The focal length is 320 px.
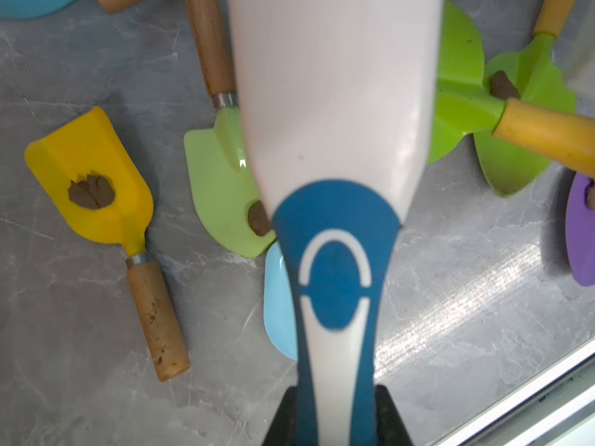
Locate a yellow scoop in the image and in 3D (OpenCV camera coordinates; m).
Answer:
(94, 163), at (-0.149, -0.042, 0.259)

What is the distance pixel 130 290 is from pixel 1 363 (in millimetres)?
125

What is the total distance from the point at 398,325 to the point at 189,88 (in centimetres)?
23.5

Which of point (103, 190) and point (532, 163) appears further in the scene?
point (103, 190)

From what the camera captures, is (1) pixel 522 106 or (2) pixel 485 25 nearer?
(1) pixel 522 106

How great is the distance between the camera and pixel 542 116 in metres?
0.12

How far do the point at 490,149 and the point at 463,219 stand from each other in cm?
5.0

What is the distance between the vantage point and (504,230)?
0.717ft

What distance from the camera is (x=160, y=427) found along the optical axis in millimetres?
270

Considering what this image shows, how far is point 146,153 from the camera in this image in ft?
0.87

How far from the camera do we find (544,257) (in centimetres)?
21.4

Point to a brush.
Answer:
(331, 95)

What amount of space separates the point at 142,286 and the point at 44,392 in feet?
0.45

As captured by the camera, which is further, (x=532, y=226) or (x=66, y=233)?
(x=66, y=233)

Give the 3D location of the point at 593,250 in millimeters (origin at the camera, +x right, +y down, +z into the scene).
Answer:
(209, 18, 196)

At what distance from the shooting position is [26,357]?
0.29m

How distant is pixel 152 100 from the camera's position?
263mm

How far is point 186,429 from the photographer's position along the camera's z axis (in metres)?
0.27

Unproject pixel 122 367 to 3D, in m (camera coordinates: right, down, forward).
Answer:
(-0.138, 0.110, 0.274)
